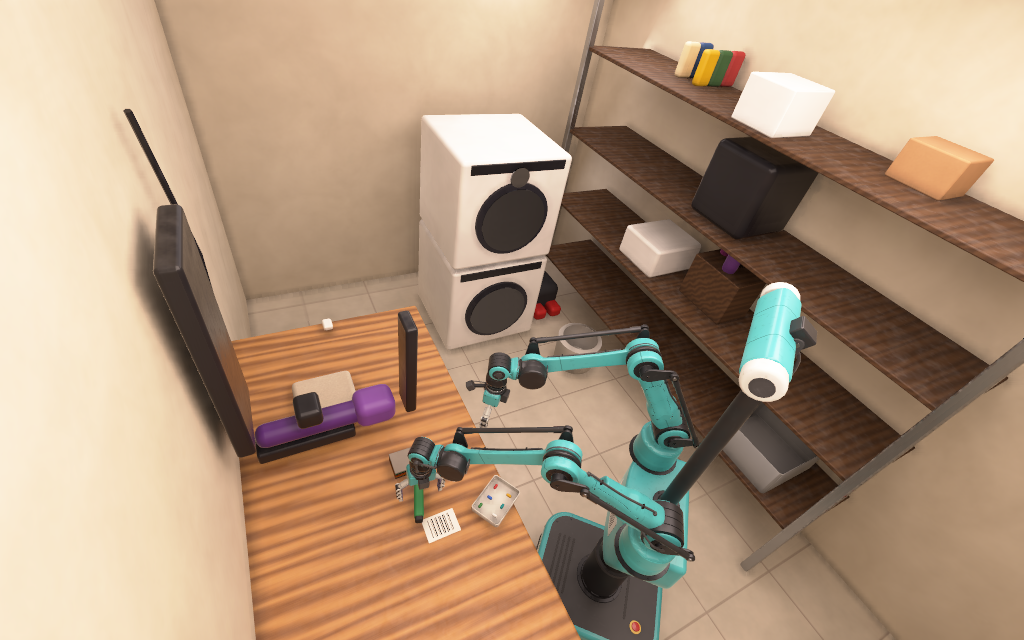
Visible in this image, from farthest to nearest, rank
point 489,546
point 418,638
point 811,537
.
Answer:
point 811,537 → point 489,546 → point 418,638

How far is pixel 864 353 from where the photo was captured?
64.77 inches

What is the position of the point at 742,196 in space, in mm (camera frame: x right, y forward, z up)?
(1008, 2017, 540)

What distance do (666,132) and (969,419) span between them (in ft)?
6.616

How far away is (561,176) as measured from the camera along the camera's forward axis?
2.573m

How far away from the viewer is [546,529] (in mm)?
2104

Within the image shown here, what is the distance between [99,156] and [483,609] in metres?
1.426

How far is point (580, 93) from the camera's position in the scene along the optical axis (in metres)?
2.749

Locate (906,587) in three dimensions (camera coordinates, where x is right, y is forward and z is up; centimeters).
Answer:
(181.0, 211.6, -122.7)

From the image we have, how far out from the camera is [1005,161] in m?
1.563

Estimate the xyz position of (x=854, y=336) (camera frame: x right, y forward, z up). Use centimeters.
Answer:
(126.8, 170.8, -6.1)

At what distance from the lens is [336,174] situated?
9.559 ft

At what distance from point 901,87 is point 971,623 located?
2.200 metres

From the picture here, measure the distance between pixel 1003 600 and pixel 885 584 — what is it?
0.445 metres

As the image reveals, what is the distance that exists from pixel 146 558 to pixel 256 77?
2.492 meters

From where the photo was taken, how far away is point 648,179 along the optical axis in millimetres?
2489

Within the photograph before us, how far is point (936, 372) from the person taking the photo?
162.3 cm

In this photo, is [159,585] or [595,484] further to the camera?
[595,484]

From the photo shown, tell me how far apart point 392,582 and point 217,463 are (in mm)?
601

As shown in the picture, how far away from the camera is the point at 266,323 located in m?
3.077

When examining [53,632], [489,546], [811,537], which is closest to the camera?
[53,632]

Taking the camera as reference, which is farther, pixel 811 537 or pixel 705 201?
pixel 811 537

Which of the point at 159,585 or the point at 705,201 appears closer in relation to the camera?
the point at 159,585
